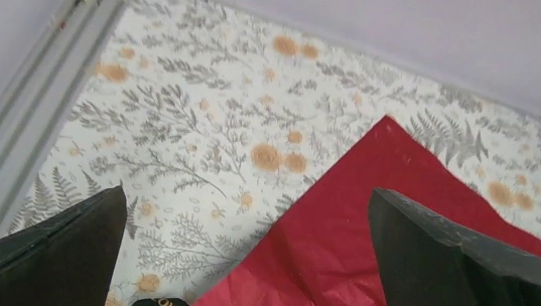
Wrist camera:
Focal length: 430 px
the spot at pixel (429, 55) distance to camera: 710 millimeters
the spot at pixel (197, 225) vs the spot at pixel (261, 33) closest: the spot at pixel (197, 225)
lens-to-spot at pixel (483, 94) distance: 745 millimeters
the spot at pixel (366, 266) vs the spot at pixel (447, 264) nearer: the spot at pixel (447, 264)
